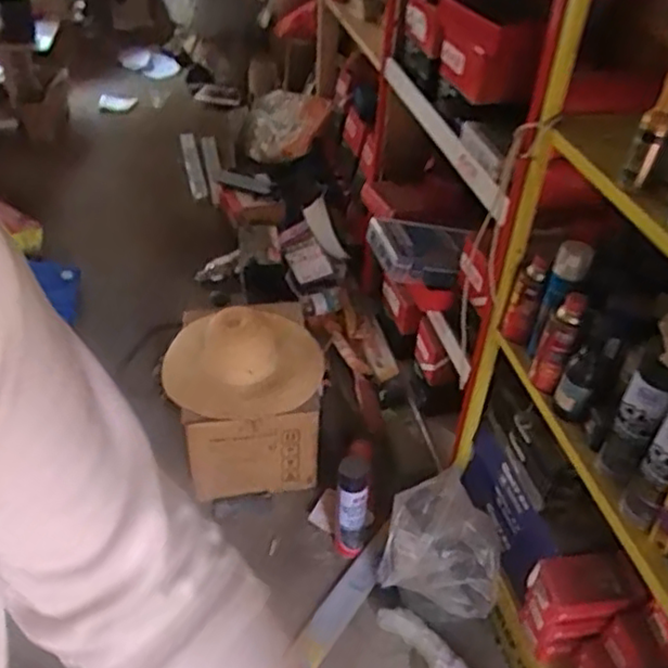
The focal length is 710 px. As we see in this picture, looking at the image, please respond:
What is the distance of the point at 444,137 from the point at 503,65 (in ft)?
0.881

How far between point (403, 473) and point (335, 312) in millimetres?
553

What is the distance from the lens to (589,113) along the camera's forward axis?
1.138 metres

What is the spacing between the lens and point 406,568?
140.5 centimetres

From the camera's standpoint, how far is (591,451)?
1.070 m

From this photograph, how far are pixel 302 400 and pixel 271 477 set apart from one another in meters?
0.193

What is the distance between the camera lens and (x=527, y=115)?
42.86 inches

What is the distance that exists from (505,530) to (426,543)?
0.162 m

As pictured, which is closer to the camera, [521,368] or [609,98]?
[609,98]

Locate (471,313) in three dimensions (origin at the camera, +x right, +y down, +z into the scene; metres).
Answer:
(0.276, -0.040, 1.419)

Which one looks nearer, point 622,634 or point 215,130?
point 622,634

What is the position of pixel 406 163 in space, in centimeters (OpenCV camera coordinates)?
(17.4, -41.3, 170.7)

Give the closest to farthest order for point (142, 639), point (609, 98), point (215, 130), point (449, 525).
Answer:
1. point (142, 639)
2. point (609, 98)
3. point (449, 525)
4. point (215, 130)

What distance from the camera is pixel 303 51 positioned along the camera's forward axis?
2.739 meters

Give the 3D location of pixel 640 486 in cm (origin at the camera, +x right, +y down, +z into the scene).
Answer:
(41.6, 20.7, 95.9)

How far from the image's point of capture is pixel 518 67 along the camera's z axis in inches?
43.93

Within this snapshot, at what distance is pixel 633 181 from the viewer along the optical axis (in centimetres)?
90.9

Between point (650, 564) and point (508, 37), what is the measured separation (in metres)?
0.823

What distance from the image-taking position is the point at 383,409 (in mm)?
1851

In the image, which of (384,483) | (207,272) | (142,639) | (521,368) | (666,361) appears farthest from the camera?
(207,272)

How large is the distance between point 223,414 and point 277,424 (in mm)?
118

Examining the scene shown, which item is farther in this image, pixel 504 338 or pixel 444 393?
pixel 444 393

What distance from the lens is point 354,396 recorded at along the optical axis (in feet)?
6.126
